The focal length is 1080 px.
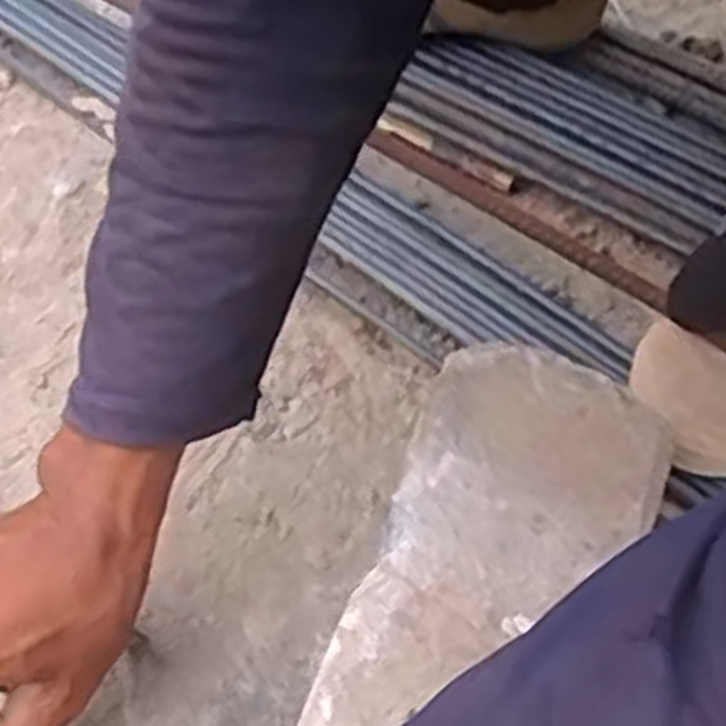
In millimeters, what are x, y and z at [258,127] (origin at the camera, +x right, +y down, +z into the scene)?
(-36, -78, 379)

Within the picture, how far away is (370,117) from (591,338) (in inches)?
9.15

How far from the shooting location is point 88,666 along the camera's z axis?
39.4 cm

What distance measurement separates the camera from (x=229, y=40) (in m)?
0.368

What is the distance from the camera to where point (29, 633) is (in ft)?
1.239

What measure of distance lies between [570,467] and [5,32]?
0.505 meters

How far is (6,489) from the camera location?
53.8 centimetres

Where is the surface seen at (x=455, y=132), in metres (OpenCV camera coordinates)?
(0.053, -0.134, 0.673)

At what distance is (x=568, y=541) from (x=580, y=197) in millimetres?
278

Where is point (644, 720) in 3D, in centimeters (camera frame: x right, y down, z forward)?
(7.1, 9.1, 27.0)

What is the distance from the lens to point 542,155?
0.666m

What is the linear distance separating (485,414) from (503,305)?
5.86 inches

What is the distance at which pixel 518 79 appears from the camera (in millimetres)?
706

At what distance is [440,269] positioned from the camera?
610 millimetres

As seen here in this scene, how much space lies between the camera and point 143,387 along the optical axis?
1.278 feet

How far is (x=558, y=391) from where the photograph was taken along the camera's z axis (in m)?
0.474
